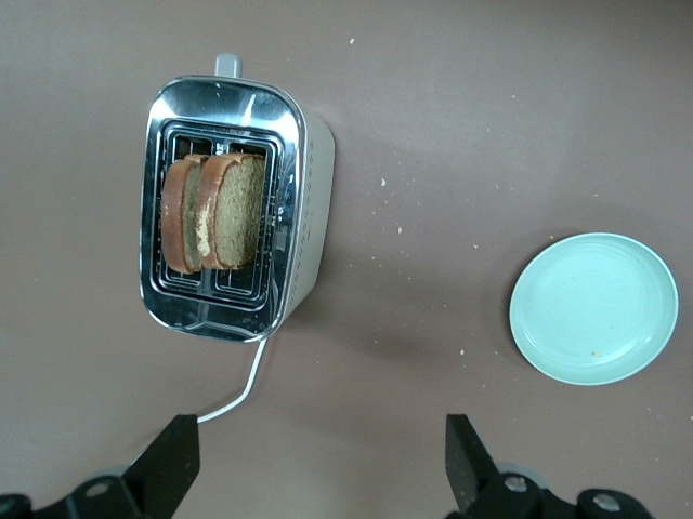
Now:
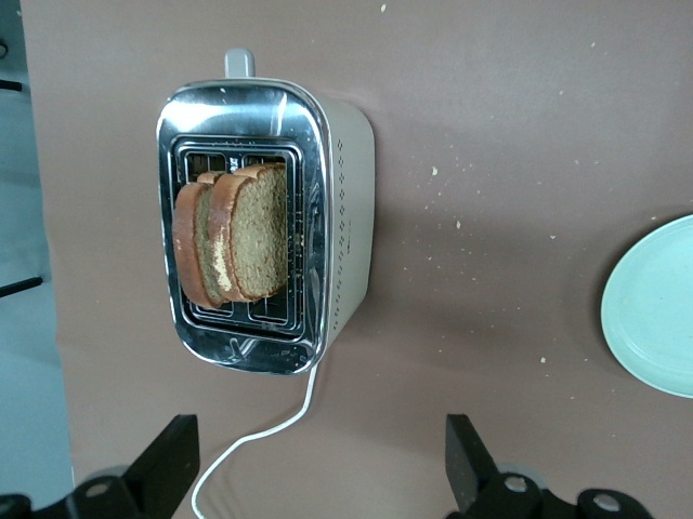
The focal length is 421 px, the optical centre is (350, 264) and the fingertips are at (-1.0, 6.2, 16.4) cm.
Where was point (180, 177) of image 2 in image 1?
[165, 156]
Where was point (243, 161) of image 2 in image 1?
[227, 148]
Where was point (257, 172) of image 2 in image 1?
[241, 157]
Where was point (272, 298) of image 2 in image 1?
[237, 273]
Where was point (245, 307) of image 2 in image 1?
[214, 277]
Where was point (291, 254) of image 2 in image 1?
[262, 232]
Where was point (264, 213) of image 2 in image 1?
[242, 194]
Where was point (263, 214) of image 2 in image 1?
[241, 195]
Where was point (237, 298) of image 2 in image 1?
[212, 265]
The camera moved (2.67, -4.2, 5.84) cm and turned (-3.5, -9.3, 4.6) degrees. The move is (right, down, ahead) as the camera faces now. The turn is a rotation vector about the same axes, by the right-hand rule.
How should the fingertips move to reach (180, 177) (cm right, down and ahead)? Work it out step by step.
Same point in image 1: (165, 156)
Lens distortion: small
With the camera's turn undone = (165, 156) rotated by (3.5, 9.3, -4.6) degrees = (231, 147)
Parallax in x = 231 - 180 = 51 px
Pixels from centre = 231 - 350 = -119 px
Depth = (focal length * move right - pixels from centre * move ahead) / parallax = (421 * 2.67 - (-119) * 5.84) / 51 = (1124.07 - (-694.96)) / 51 = 1819.03 / 51 = 35.7 cm
Right of the camera = (x - centre x) * depth / focal length = (180 - 350) * 35.7 / 421 = -14.4 cm
Down from the camera = (y - centre y) * depth / focal length = (177 - 264) * 35.7 / 421 = -7.4 cm
From the fingertips = (right, down, depth) - fingertips = (-14.4, -7.4, 35.7) - (-1.0, 6.2, 16.4) = (-13.4, -13.6, 19.3) cm
Would closing now pinch that exact spot? no
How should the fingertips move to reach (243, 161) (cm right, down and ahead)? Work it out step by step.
Same point in image 1: (227, 148)
Lens distortion: small
With the camera's turn undone = (227, 148) rotated by (3.5, 9.3, -4.6) degrees = (287, 132)
Parallax in x = 287 - 243 = 44 px
Pixels from centre = 287 - 350 = -63 px
Depth = (focal length * move right - pixels from centre * move ahead) / parallax = (421 * 2.67 - (-63) * 5.84) / 44 = (1124.07 - (-367.92)) / 44 = 1491.99 / 44 = 33.9 cm
Right of the camera = (x - centre x) * depth / focal length = (243 - 350) * 33.9 / 421 = -8.6 cm
Down from the camera = (y - centre y) * depth / focal length = (161 - 264) * 33.9 / 421 = -8.3 cm
From the fingertips = (right, down, depth) - fingertips = (-8.6, -8.3, 33.9) - (-1.0, 6.2, 16.4) = (-7.6, -14.5, 17.5) cm
Would closing now pinch that exact spot? no
